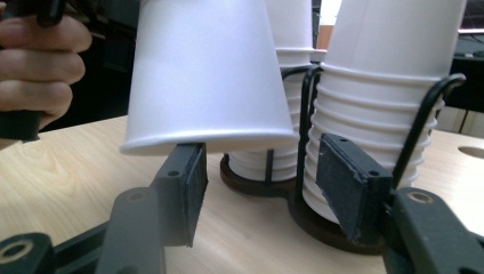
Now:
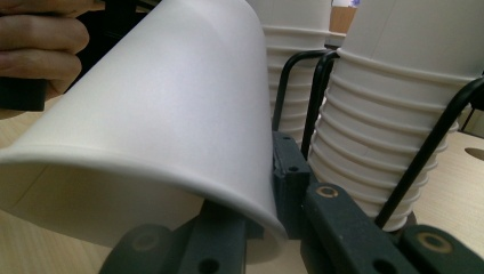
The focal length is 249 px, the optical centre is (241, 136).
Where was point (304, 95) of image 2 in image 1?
[295, 107]
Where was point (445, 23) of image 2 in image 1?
[407, 34]
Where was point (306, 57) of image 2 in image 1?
[294, 73]
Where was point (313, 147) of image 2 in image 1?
[309, 155]
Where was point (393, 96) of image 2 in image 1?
[373, 100]
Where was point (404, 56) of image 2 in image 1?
[377, 64]
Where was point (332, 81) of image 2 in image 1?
[319, 92]
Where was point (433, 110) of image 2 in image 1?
[409, 109]
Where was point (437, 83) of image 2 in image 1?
[410, 85]
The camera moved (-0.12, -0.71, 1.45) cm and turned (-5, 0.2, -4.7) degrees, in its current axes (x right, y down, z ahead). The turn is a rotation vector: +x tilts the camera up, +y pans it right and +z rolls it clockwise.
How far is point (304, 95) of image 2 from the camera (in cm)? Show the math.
In image 1: (295, 107)
Lens distortion: small
With the camera's turn undone = (295, 107) rotated by (5, -0.2, 4.7) degrees = (298, 89)
Parallax in x = 298 - 304 = -6 px, too small to triangulate
Depth ≈ 22.0 cm
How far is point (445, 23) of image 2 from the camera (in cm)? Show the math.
In image 1: (407, 34)
Lens distortion: small
With the camera's turn undone = (407, 34) rotated by (5, -0.2, 4.7) degrees = (421, 23)
Parallax in x = 421 - 445 = -24 px
Pixels from centre = 421 - 241 = 180 px
Depth = (focal length × move right - pixels from centre × move ahead) / parallax = (249 × (-0.12) - 180 × 1.45) / (-24) = (-29.88 - 261) / (-24) = -290.88 / (-24) = 12.1 cm
